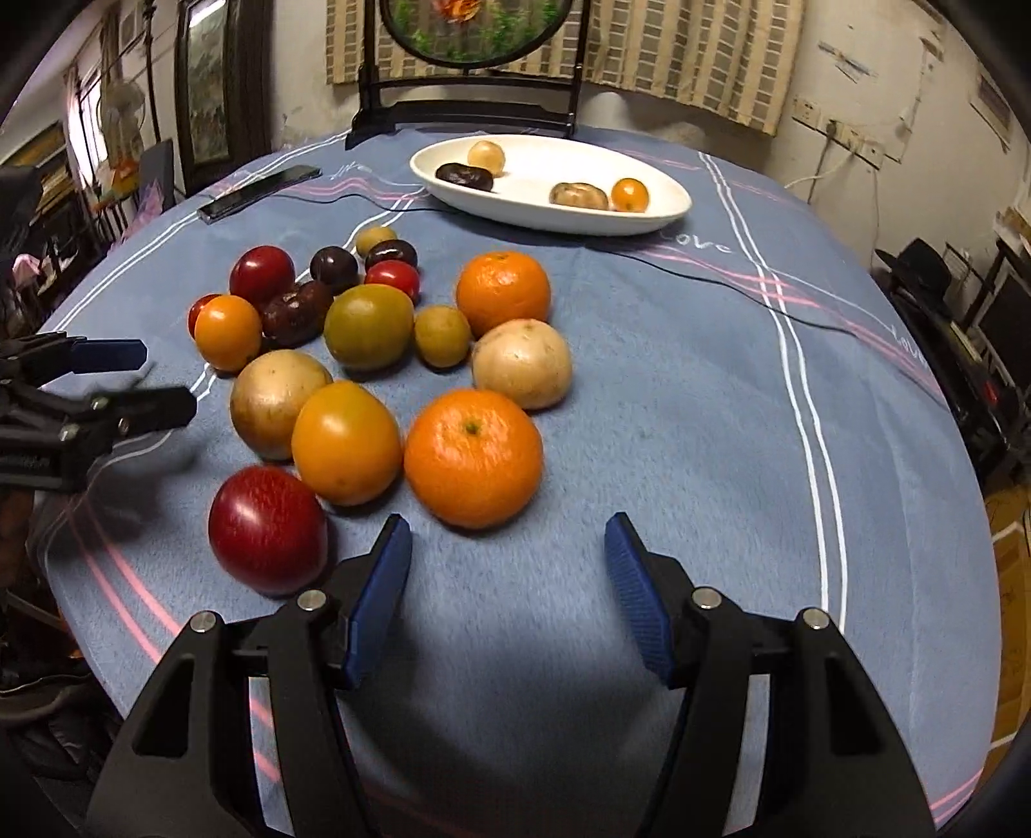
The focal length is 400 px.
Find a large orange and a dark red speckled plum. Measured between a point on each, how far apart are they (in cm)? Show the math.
Large orange: at (474, 452), depth ≈ 11.3 cm
Dark red speckled plum: at (266, 522), depth ≈ 9.1 cm
Difference in the image plane ≈ 5.9 cm
Depth difference = 11.3 - 9.1 = 2.2 cm
Total distance = sqrt(difference in the image plane^2 + depth difference^2) = sqrt(5.9^2 + 2.2^2) = 6.3 cm
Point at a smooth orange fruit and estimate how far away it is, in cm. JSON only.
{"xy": [345, 443], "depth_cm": 11.1}
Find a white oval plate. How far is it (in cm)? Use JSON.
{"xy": [539, 164], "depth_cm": 36.8}
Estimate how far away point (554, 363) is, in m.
0.150
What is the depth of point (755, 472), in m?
0.147
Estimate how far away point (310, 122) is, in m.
1.095
